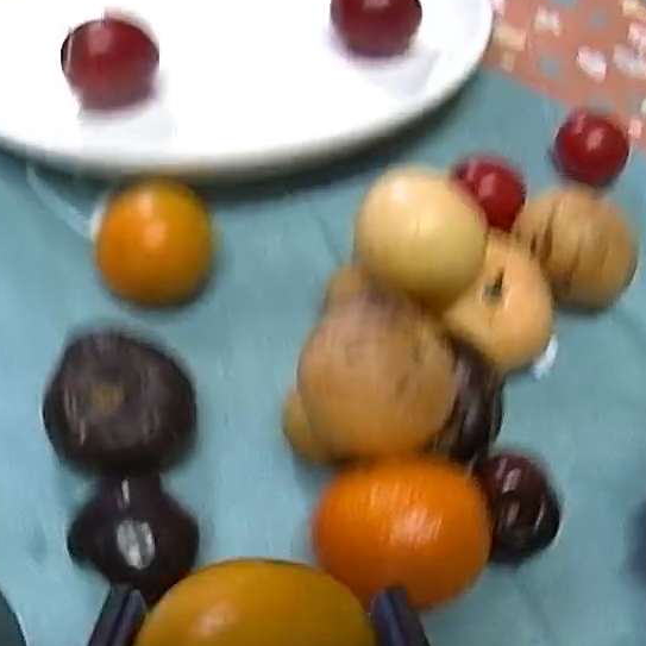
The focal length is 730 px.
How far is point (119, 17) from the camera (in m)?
0.251
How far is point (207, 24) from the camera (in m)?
0.304
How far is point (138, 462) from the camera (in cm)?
20.2
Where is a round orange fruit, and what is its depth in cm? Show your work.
Position in the image: (409, 522)
Edges: (312, 532), (490, 532)
Apparent size = 490 − 312 = 178 px
Actual size ≈ 4.5 cm
Depth = focal length × actual size / apparent size = 730 × 4.5 / 178 = 18.5 cm
